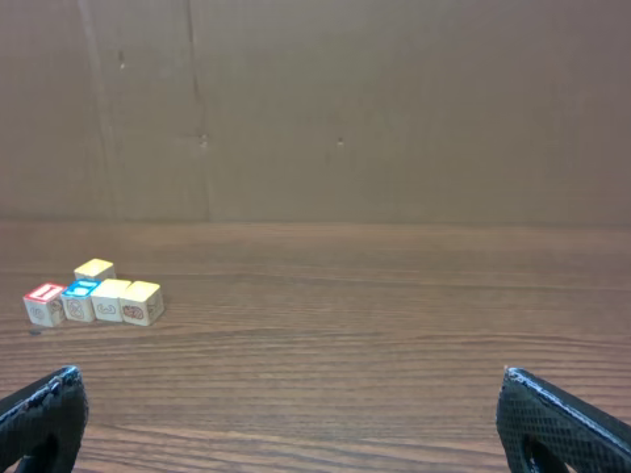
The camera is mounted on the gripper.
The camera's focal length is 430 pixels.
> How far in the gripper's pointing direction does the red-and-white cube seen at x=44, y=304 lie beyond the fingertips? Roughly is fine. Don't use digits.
Two hundred seventy-three millimetres.
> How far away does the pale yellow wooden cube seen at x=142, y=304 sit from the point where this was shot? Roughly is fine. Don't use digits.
Four hundred eight millimetres.
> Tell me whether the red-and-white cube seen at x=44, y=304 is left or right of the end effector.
Left.
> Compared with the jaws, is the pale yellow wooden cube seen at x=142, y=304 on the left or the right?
Left.
